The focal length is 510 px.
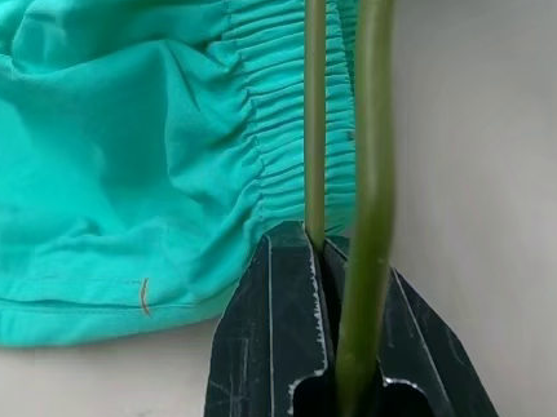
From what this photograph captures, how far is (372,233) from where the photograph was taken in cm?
6.2

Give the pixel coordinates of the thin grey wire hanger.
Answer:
(317, 60)

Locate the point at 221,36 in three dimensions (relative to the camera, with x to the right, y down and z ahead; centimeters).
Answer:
(-1.2, -3.7, 10.9)

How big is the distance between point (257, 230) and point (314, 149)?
2.4 centimetres

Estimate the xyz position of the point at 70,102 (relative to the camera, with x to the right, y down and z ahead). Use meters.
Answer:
(-0.048, -0.024, 0.117)

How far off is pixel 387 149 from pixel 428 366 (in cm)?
2.7

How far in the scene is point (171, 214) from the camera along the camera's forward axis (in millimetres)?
120

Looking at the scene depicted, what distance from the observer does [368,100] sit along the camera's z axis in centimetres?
5.9

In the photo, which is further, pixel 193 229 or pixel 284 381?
pixel 193 229

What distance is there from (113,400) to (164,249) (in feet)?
0.159

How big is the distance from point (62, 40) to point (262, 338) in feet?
0.290

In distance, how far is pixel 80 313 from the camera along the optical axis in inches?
4.99

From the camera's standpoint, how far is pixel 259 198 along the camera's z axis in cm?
10.5

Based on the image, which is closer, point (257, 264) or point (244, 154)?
point (257, 264)

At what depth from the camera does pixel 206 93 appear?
110 mm

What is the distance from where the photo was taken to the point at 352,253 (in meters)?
0.063

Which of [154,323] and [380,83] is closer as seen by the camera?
[380,83]

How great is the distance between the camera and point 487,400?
59mm
